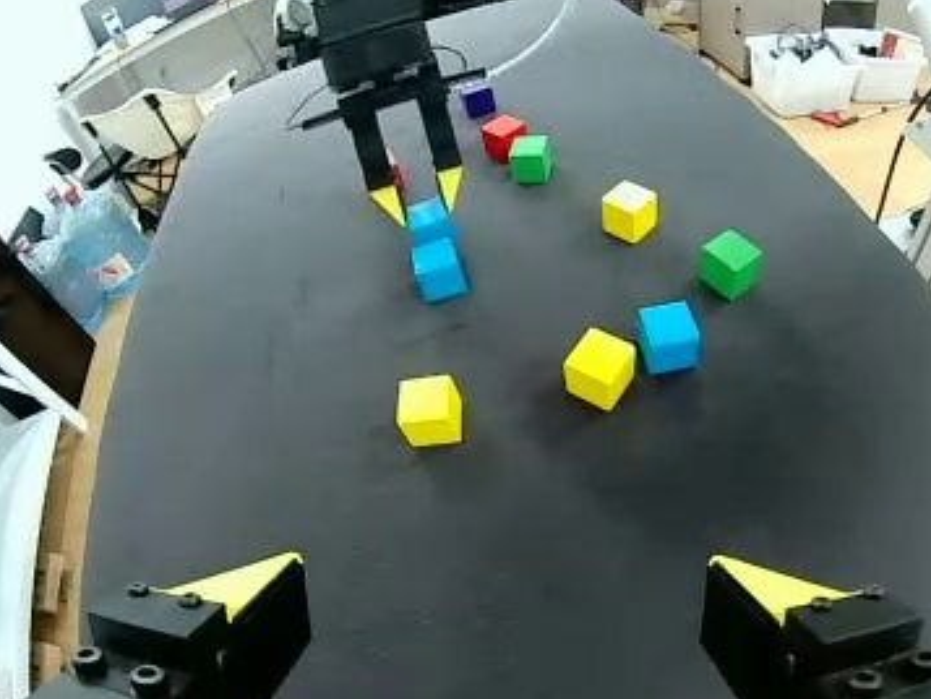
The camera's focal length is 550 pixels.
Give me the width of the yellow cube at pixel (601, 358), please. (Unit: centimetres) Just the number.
4
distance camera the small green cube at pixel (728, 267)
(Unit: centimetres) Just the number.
33
